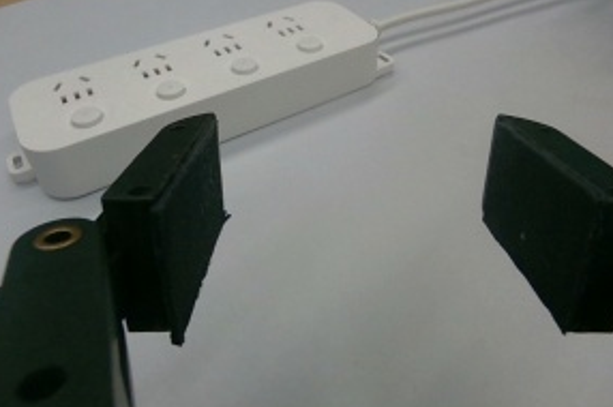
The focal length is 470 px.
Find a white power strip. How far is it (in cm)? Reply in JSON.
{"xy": [262, 67], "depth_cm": 25.4}
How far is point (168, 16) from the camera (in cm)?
37.3
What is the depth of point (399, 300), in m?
0.18
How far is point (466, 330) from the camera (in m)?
0.17
